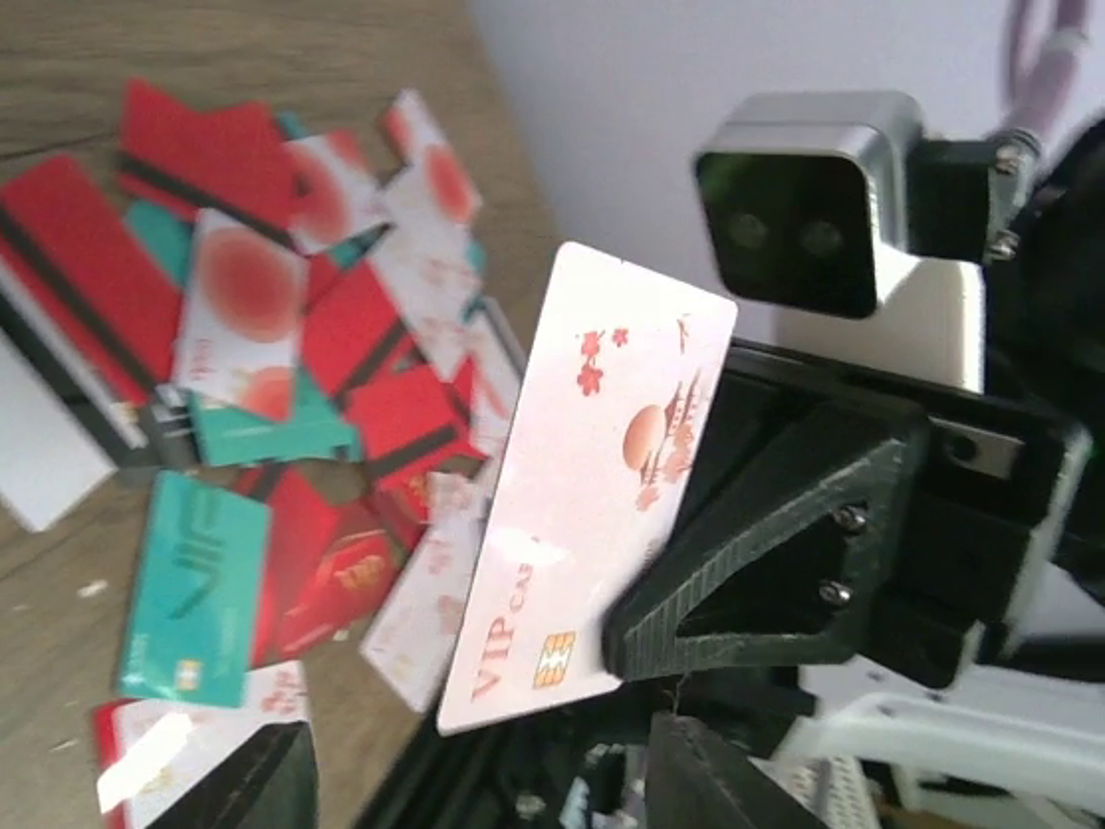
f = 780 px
Question: If the aim is to nudge the teal card @ (189, 625) so it ends up further from the white VIP card @ (631, 342), should the gripper contact the teal card @ (189, 625) on its left or right side from the camera's perspective?
Answer: right

Question: If this photo were rotated 90 degrees clockwise, would the teal card @ (189, 625) be below or above the white VIP card @ (631, 342)?
Answer: above

Question: Treated as a south-up map, would the red card @ (48, 223) lie to the north of the teal card @ (189, 625)?
Answer: no

Question: After a pan to centre the red card @ (48, 223) that goes twice as far as needed, on which side of centre does the red card @ (48, 223) end up, left or right?
Answer: right

Question: A time-of-flight sensor at the camera times light round trips. Which gives the shorter round trip: the white VIP card @ (631, 342) or the red card @ (48, 223)?
Answer: the white VIP card

Question: Of the statements the white VIP card @ (631, 342) is nearer or the teal card @ (189, 625) is nearer, regarding closeness to the lens, which one holds?
Answer: the white VIP card is nearer

